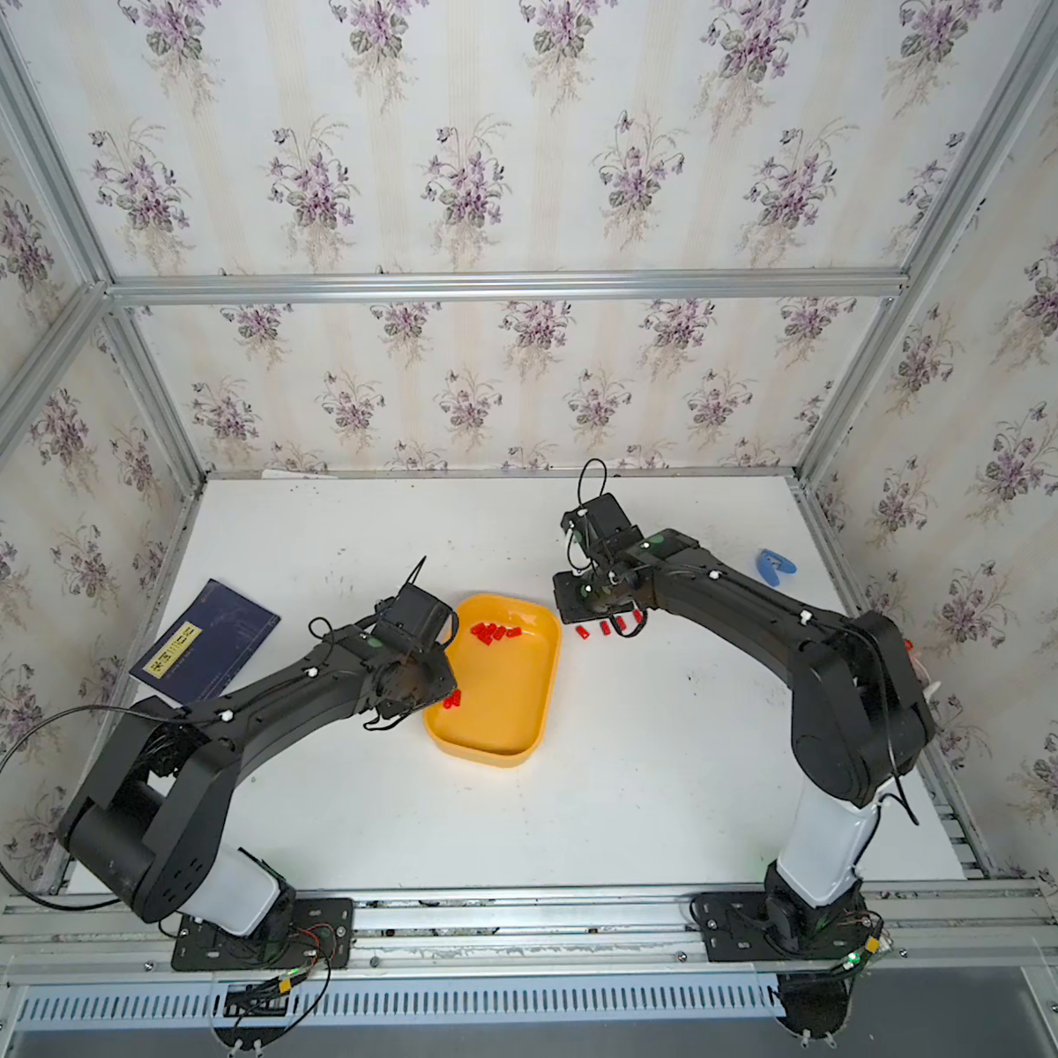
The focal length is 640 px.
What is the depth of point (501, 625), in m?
1.007
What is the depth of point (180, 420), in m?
1.158
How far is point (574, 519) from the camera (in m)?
0.763
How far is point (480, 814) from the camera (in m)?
0.838
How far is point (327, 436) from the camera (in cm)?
119.5
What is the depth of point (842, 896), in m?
0.641
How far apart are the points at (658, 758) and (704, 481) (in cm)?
57.1
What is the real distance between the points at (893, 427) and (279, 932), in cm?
112.3
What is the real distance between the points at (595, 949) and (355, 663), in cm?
45.1
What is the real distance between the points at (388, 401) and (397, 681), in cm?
63.5
